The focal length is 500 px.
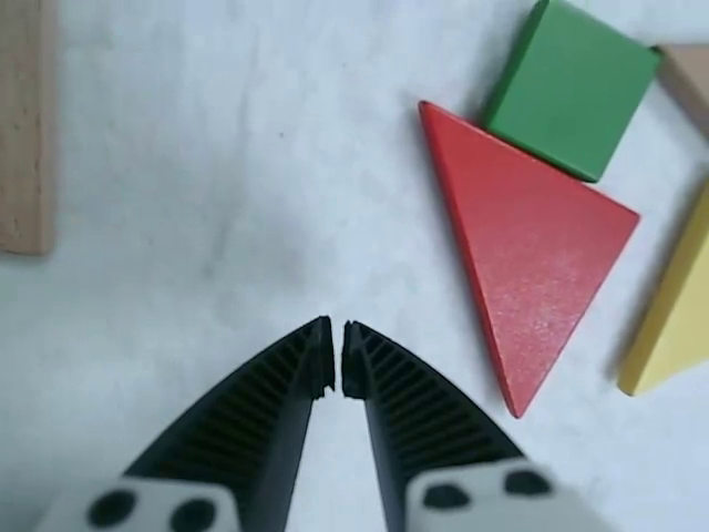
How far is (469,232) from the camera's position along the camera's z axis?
0.135 meters

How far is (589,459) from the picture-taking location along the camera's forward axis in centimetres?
16.3

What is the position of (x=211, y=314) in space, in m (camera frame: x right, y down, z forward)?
(-0.044, 0.014, 0.144)

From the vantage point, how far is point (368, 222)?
0.461 feet

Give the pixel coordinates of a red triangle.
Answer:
(527, 244)

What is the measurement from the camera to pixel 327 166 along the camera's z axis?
13.6 centimetres

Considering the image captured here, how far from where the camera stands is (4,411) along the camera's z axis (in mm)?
146

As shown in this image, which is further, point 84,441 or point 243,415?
point 84,441

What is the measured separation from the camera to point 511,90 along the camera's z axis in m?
0.128

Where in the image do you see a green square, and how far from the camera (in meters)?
(571, 87), 0.129 meters

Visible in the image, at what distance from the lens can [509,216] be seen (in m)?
0.135

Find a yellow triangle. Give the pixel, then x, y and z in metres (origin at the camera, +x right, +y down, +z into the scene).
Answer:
(671, 320), at (0.089, 0.016, 0.146)

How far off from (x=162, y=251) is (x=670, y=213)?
146mm

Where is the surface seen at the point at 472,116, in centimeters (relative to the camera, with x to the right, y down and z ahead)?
(2.9, -4.1, 13.6)

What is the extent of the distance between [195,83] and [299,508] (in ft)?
0.428

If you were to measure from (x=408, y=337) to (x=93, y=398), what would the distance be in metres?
0.094

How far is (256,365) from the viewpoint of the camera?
0.355 feet

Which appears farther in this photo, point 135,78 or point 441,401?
point 135,78

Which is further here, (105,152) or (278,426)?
(105,152)

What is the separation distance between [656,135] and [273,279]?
115 mm
